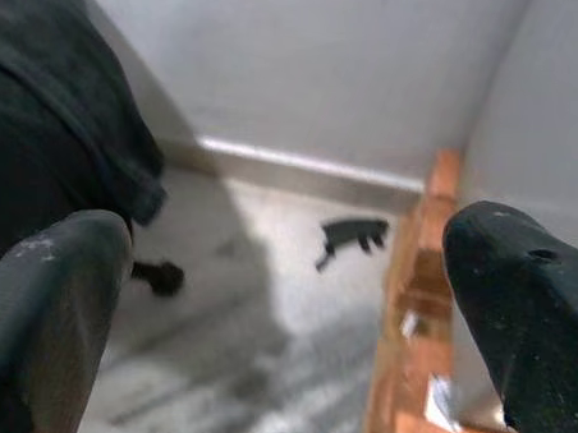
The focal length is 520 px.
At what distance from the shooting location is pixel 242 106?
854 mm

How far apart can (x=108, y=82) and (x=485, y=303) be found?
1.600ft

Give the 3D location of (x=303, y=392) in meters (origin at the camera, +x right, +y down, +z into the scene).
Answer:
(0.021, 0.267, 0.794)

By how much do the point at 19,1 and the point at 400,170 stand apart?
630 mm

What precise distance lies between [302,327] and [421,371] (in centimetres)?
26.3

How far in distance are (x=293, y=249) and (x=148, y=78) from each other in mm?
379

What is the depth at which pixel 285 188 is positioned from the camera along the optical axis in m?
0.967

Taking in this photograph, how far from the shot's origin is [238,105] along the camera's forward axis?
85.4cm

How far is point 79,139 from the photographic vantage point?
44.5cm

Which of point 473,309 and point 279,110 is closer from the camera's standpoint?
point 473,309

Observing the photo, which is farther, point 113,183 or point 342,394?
point 342,394

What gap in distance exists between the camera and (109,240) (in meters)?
0.089

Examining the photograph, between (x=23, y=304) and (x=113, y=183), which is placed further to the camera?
(x=113, y=183)

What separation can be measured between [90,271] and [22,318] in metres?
0.019

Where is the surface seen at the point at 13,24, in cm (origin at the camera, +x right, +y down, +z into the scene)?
(-23.6, -16.4, 42.6)

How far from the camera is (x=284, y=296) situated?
0.866 m

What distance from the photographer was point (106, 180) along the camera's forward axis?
0.474 meters

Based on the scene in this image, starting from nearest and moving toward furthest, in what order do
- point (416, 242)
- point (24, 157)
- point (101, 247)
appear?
point (101, 247), point (24, 157), point (416, 242)

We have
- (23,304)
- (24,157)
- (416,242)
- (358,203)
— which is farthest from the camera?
(358,203)

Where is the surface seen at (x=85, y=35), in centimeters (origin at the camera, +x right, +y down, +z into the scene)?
(-19.9, -17.7, 49.0)

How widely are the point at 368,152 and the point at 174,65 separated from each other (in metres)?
0.348

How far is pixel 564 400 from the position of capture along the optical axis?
6.8 cm

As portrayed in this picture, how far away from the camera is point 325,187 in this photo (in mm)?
940
